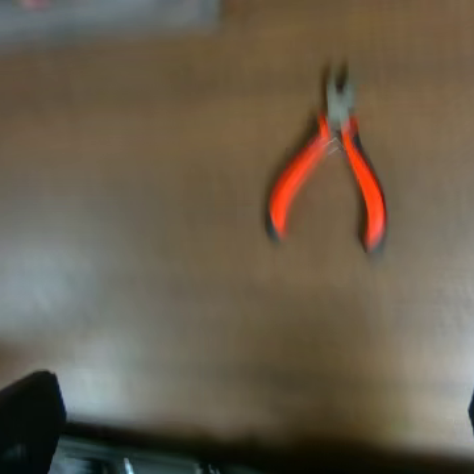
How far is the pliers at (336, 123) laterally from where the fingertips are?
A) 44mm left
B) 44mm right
B

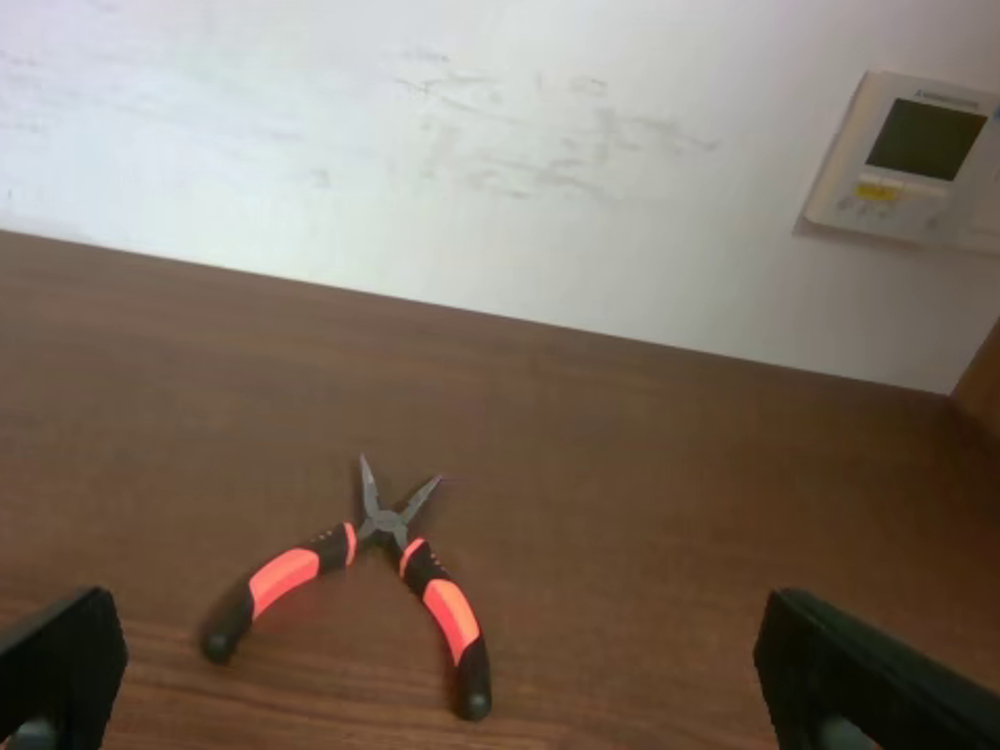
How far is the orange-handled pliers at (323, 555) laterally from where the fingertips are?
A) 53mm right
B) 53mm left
B

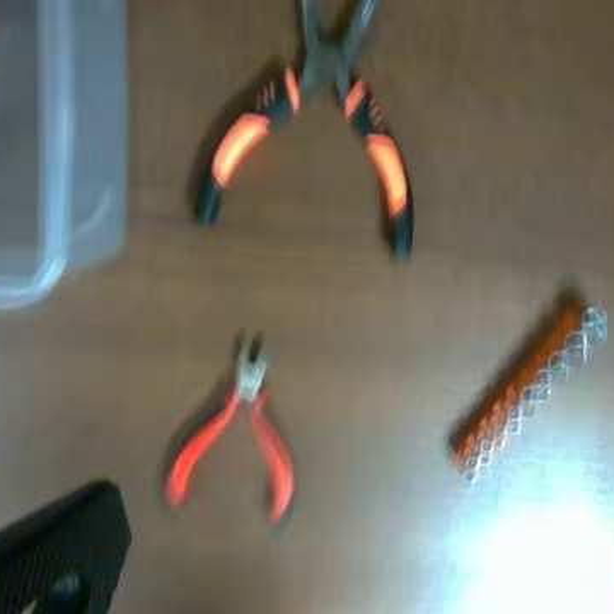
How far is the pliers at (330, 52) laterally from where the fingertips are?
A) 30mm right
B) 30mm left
B

